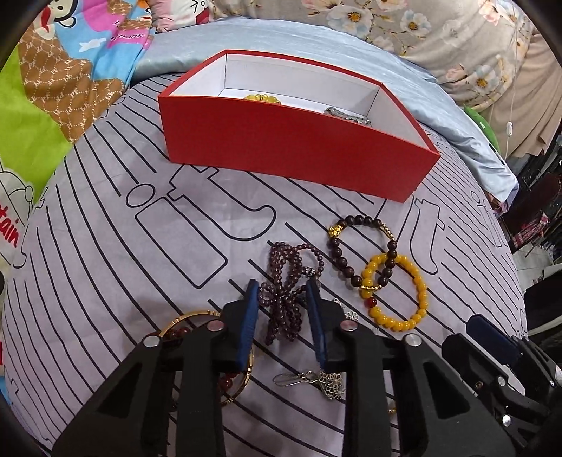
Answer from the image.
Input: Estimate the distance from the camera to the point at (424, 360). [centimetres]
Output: Approximately 5.2 centimetres
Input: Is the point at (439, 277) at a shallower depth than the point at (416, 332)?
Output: No
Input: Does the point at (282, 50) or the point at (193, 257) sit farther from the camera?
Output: The point at (282, 50)
